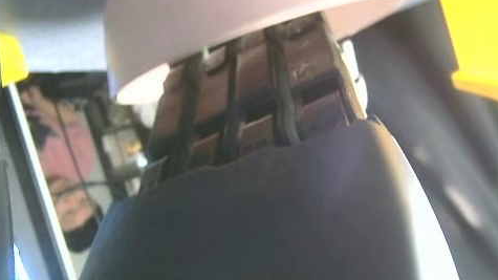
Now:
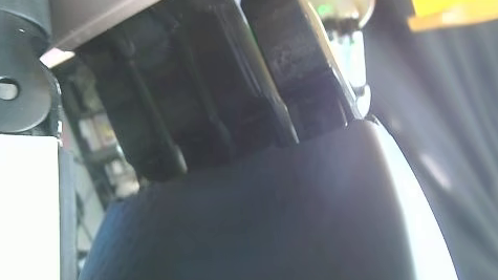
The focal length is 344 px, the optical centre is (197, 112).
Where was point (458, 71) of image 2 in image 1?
[490, 107]
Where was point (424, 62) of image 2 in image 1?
[455, 95]
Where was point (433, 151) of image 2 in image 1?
[462, 185]
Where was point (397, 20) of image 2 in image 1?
[429, 52]
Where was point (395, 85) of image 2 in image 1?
[424, 117]
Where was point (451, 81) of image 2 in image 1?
[483, 116]
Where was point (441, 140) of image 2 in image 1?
[471, 175]
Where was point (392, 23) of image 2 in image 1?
[423, 55]
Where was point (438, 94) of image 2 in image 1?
[469, 129]
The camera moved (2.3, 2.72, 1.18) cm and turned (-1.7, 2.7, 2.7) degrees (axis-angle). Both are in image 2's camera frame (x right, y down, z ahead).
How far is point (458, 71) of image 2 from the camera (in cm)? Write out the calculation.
Same point in image 1: (490, 107)
Lens distortion: small
Corrected for the turn = (490, 107) rotated by (1.7, -2.7, -2.7) degrees = (463, 84)
Shift in y = 84 - 71 = 13 px
Pixels from centre = 84 - 112 = -28 px
Depth = (focal length * move down - pixels from centre * move ahead) / shift = (344 * 2.72 - (-28) * 1.18) / 13 = (935.68 - (-33.04)) / 13 = 968.72 / 13 = 74.5 cm
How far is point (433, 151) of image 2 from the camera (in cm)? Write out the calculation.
Same point in image 1: (462, 185)
Lens distortion: small
Corrected for the turn = (462, 185) rotated by (1.7, -2.7, -2.7) degrees = (439, 160)
Shift in y = 160 - 151 = 9 px, too small to triangulate
Depth by eye ≈ 81.9 cm
